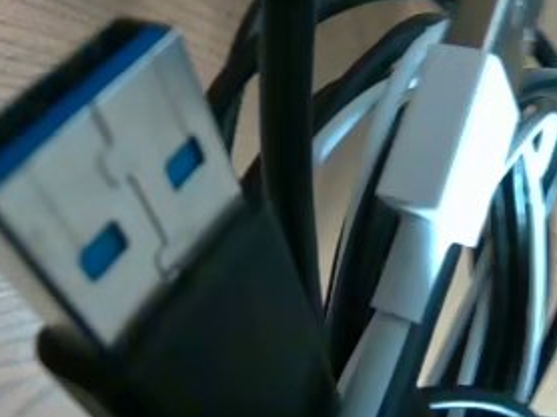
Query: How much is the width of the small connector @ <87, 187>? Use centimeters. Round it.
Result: About 2 cm, judging by the image.
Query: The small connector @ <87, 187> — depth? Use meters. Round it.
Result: The small connector @ <87, 187> sits about 0.05 m away.
